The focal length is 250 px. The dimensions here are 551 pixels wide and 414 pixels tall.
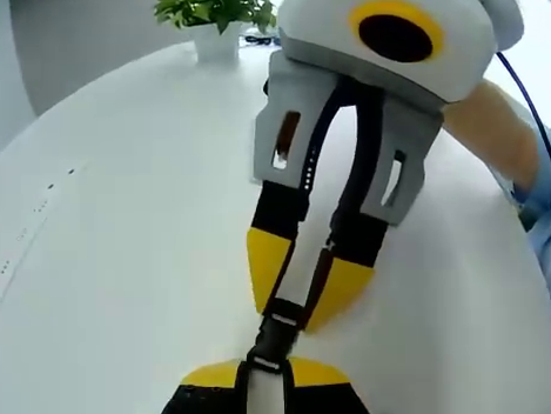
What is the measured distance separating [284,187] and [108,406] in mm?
148

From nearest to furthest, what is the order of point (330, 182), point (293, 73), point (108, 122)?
point (293, 73) → point (330, 182) → point (108, 122)

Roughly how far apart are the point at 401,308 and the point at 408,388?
0.170ft

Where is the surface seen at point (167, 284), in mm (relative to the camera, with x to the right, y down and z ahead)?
(-67, 47, 139)

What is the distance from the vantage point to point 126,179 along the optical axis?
214mm

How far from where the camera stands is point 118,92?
0.472 meters

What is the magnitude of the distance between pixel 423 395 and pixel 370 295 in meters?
0.074

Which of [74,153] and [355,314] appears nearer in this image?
[355,314]

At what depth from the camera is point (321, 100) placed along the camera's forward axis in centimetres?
9.3

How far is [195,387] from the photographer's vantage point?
6.5 cm

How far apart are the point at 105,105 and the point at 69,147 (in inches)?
7.11

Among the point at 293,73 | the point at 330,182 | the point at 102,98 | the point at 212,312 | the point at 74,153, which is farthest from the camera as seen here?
the point at 102,98

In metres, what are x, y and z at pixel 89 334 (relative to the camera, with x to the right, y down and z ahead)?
(-0.115, 0.075, 0.107)

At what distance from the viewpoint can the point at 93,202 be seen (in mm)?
190

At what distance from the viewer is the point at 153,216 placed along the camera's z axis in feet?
0.587

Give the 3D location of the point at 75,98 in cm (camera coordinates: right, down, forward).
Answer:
(-59.8, -37.2, 53.2)

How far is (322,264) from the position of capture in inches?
4.21

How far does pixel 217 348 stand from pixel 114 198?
16.6cm

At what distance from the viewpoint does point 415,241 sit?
0.571ft

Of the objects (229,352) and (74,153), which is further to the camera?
(74,153)

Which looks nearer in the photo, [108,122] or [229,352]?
[229,352]

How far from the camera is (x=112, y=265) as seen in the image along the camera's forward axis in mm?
145

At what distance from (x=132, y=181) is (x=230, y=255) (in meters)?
0.135
